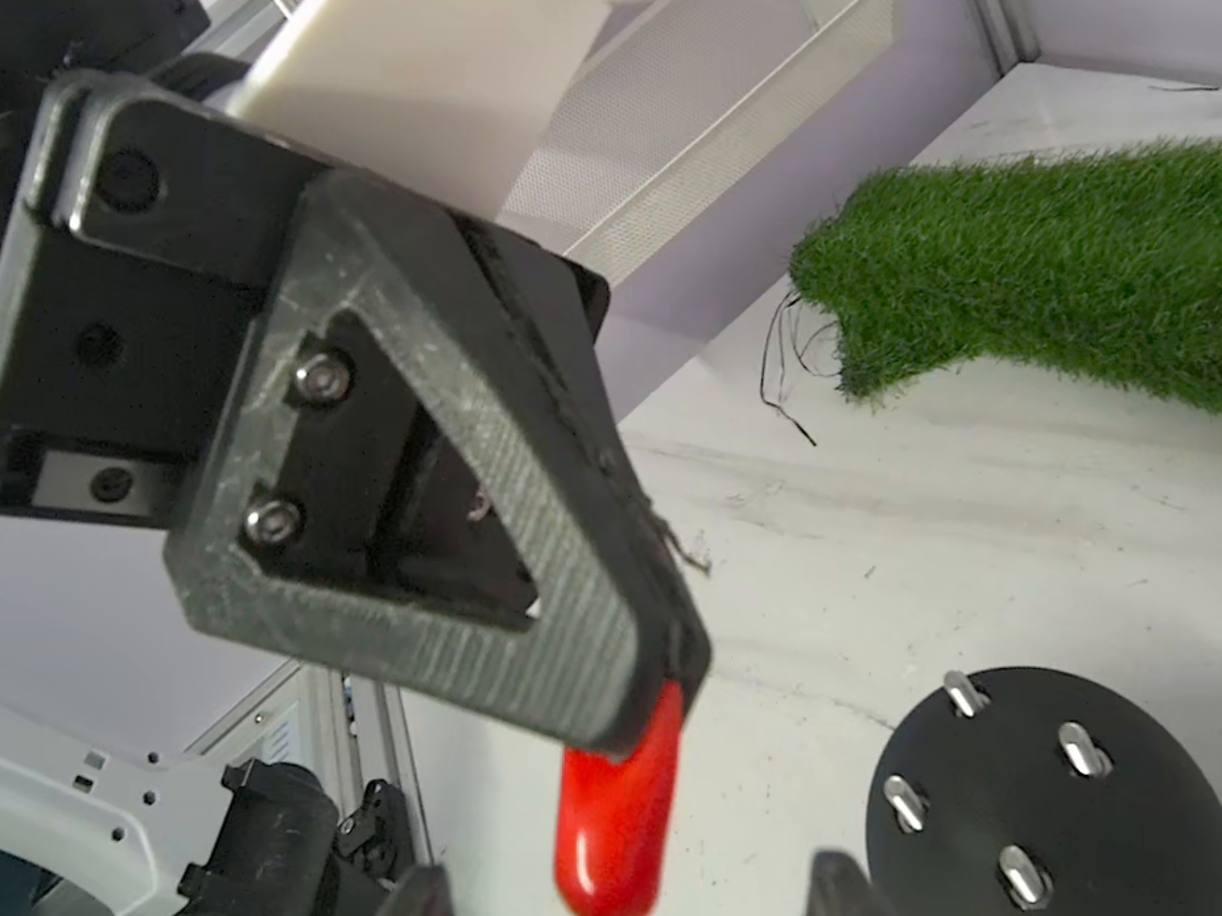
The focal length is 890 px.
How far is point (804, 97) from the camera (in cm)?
60.0
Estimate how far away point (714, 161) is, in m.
0.59
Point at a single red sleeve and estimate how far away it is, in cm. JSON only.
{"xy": [618, 833], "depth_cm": 8.9}
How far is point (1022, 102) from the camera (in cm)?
72.8
